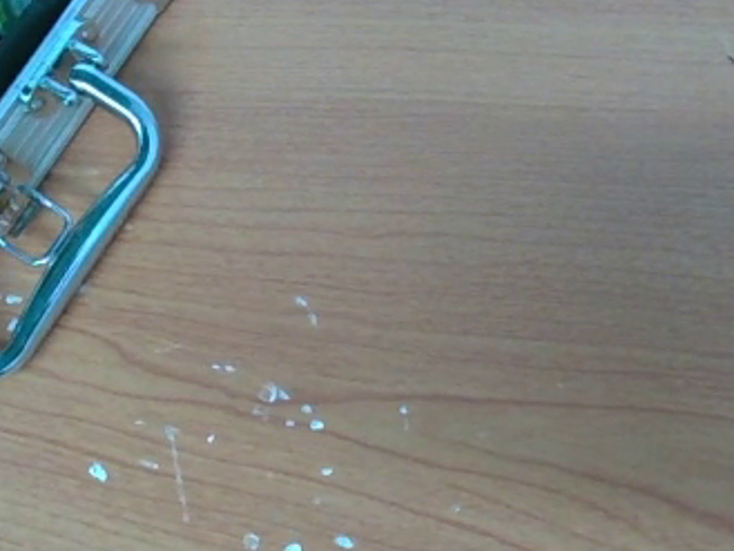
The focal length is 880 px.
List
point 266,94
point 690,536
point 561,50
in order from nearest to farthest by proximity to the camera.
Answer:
1. point 690,536
2. point 561,50
3. point 266,94

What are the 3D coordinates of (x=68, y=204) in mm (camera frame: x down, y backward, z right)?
(-23, -284, -98)

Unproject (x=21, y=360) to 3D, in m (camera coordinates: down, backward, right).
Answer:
(0.026, -0.260, -0.105)

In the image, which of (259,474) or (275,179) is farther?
(275,179)

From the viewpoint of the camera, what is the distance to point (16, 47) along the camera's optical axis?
270 millimetres

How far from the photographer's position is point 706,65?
0.245 meters

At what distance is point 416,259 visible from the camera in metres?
0.246

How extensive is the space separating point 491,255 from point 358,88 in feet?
0.235

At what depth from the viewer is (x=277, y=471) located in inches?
9.20

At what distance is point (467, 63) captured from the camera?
265 mm

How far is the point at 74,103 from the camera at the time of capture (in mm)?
270

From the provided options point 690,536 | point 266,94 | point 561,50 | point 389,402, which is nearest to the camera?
point 690,536

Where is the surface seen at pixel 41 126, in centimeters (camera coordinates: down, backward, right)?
(-4.8, -27.7, -10.5)

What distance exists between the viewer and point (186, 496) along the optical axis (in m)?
0.238

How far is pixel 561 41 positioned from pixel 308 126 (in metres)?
0.080

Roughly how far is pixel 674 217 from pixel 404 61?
9.4 centimetres

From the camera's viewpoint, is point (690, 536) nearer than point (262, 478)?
Yes

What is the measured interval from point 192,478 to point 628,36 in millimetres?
176

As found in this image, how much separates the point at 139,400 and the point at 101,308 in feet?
0.110

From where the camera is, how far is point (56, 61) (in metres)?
0.268

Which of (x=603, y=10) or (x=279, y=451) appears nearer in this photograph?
(x=279, y=451)

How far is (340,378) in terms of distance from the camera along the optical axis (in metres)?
0.239

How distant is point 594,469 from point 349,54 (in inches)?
5.78
